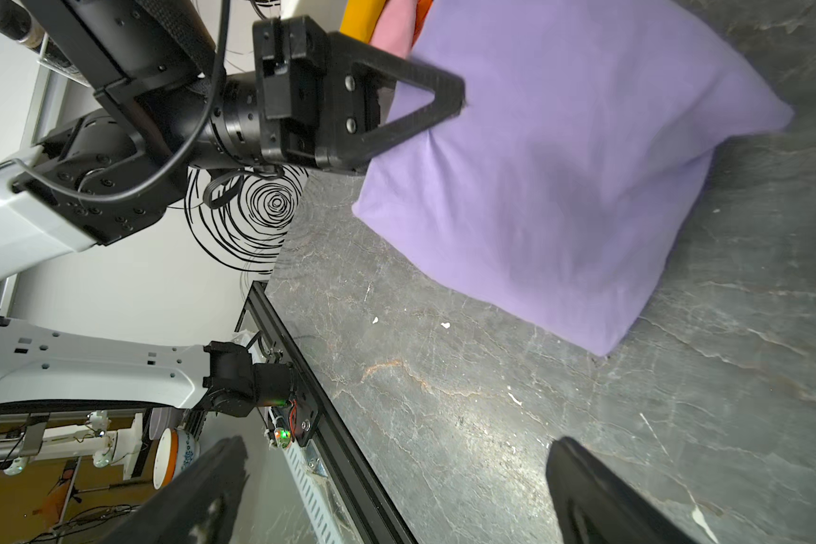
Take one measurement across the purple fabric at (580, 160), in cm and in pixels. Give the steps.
True span ≈ 19.4 cm
Edge pixels: (420, 37), (676, 234)
Apparent span = √((676 − 420)² + (234 − 37)²) = 323 px
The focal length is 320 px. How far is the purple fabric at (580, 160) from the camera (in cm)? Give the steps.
Distance from the camera = focal length × true span ÷ apparent span = 320 × 19.4 ÷ 323 = 19.2 cm
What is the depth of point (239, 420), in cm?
66.0
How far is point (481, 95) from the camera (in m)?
0.174
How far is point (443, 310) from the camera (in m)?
0.356
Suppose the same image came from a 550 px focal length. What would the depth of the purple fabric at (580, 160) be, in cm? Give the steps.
Distance from the camera = focal length × true span ÷ apparent span = 550 × 19.4 ÷ 323 = 33.0 cm
